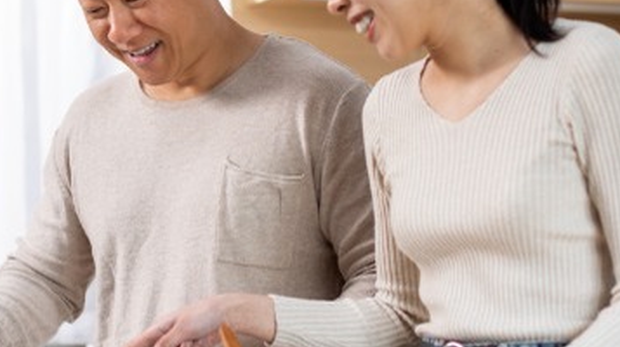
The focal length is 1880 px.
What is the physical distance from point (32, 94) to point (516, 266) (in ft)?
8.15

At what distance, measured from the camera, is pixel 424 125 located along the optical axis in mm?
2177

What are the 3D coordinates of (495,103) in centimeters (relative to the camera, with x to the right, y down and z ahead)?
(21, -8, 210)

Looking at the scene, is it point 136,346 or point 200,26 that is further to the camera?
point 200,26

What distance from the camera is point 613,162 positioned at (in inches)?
78.2

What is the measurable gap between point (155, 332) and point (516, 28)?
0.53 m

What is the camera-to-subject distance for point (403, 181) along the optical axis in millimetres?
2185

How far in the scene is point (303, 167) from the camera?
2.57m

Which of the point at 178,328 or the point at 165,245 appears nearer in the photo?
the point at 178,328

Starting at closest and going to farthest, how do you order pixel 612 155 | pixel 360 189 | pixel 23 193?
pixel 612 155 → pixel 360 189 → pixel 23 193

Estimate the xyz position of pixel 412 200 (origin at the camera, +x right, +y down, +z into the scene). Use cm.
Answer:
(12, 3, 215)

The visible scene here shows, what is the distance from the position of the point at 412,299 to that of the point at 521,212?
29cm

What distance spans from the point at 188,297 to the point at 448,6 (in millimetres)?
671

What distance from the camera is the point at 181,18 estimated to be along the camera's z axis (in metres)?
2.60

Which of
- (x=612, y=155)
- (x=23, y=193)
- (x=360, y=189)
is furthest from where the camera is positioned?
(x=23, y=193)

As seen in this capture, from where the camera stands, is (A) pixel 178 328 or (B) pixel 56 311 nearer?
(A) pixel 178 328

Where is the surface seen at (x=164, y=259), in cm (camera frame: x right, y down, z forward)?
(-21, 12, 264)

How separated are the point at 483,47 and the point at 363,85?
50cm

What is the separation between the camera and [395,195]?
2.20 metres

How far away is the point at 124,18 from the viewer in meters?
2.59

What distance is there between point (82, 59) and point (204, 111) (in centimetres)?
178

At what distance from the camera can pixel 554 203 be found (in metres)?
2.03

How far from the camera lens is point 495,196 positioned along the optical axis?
205 cm
